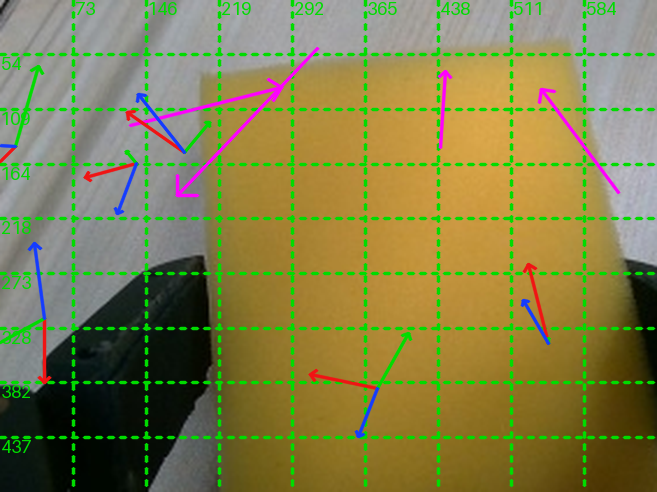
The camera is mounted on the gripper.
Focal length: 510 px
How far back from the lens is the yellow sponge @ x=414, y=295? It's 0.077 metres away.
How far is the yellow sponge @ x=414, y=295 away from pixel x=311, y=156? It comes to 0.029 metres.
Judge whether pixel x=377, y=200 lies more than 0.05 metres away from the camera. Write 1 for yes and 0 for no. 1
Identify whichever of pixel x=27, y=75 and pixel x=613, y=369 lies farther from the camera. Pixel x=27, y=75 is further.
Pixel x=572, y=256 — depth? Depth: 0.079 metres.
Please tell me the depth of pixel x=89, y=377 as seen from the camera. Roughly 0.064 metres.
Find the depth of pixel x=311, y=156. Estimated at 0.085 metres.
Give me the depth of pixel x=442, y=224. Approximately 0.080 metres.
